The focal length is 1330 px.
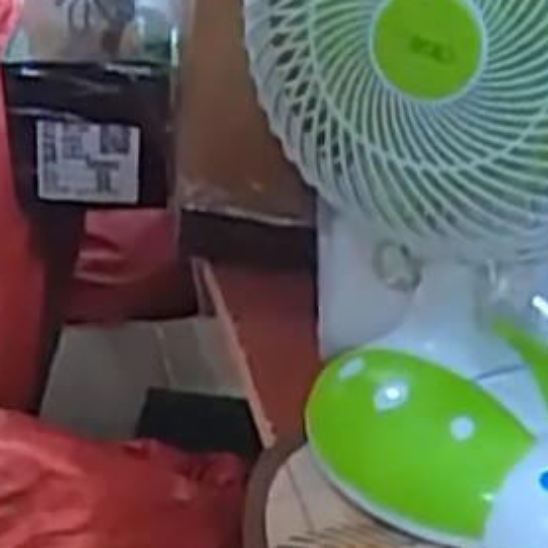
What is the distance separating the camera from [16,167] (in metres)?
0.92

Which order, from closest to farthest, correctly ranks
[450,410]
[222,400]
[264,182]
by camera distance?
1. [450,410]
2. [264,182]
3. [222,400]

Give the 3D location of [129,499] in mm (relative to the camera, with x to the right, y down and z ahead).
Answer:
(-92, 143, 838)

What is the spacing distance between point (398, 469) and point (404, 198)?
133mm

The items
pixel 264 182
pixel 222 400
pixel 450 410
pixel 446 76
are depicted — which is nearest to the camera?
pixel 446 76

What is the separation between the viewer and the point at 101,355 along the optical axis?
151.8cm

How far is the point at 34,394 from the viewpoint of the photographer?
1.05 m

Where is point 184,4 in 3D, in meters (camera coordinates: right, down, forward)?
(-0.057, -0.173, 0.850)

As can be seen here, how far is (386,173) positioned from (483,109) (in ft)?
0.23

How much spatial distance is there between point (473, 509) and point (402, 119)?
0.639ft

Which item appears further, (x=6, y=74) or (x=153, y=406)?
(x=153, y=406)

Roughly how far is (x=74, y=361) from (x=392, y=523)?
36.13 inches

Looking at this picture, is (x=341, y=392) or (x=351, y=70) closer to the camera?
(x=351, y=70)

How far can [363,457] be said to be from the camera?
2.165 feet

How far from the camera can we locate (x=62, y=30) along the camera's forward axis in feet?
2.72

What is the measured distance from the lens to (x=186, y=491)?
88.0 cm

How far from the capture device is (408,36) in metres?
0.54

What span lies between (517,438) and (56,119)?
0.41 meters

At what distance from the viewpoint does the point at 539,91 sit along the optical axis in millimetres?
538

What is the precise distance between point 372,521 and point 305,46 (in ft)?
0.76

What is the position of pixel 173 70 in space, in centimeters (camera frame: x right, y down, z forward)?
(-6.4, -13.0, 84.3)

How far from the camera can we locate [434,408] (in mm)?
641

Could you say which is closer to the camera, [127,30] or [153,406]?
[127,30]
